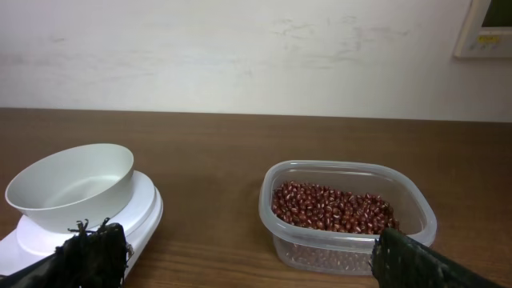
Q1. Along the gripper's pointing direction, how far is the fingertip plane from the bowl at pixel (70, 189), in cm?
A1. 19.7 centimetres

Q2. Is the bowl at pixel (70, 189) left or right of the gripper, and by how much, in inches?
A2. 9.1 inches left

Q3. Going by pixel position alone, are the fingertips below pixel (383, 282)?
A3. No

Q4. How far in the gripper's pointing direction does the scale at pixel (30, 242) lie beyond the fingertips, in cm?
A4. 12.4 centimetres

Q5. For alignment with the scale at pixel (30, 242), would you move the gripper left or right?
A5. Left

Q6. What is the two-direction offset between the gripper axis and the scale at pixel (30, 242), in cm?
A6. 22.9 centimetres left; 13.1 centimetres down

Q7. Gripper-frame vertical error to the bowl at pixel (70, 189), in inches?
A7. 4.5 inches down

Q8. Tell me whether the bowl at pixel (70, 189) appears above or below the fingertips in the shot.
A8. Above

